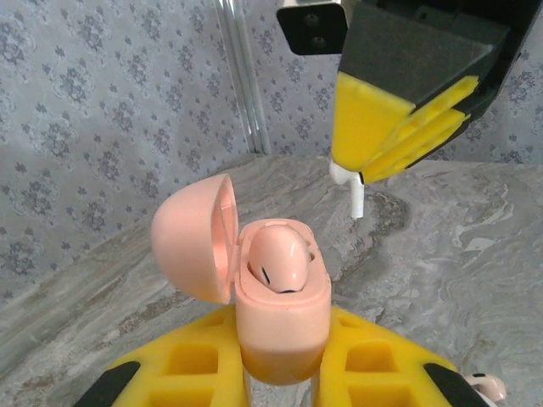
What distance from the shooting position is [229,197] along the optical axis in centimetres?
9.5

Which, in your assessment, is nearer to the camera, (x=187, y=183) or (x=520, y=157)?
(x=520, y=157)

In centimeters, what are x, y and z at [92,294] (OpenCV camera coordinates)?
(-22.7, 11.2, 40.9)

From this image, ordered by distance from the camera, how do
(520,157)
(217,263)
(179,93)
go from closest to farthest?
(217,263)
(520,157)
(179,93)

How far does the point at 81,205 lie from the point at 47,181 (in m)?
0.060

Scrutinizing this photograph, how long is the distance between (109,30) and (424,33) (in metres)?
0.554

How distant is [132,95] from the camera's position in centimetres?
57.1

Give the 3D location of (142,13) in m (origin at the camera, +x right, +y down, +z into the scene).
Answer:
(-0.230, -0.328, 0.568)

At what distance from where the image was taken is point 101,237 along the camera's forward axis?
547 millimetres

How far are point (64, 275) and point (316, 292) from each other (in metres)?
0.504

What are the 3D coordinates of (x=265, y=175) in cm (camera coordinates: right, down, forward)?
(-1.9, -5.6, 64.9)

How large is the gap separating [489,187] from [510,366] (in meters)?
0.289

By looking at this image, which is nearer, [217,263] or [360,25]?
[217,263]

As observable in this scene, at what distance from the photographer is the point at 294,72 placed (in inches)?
28.19

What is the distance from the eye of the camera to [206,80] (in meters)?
0.706

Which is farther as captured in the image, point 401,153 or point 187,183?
point 187,183

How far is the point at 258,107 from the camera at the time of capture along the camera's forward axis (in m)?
0.801

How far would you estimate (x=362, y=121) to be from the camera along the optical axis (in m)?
0.136

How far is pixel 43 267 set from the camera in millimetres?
481

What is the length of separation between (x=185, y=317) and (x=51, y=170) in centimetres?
31.4

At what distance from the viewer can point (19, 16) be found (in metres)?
0.428

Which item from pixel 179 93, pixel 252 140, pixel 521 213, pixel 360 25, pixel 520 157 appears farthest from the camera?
pixel 252 140

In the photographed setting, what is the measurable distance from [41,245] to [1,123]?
17.3 cm
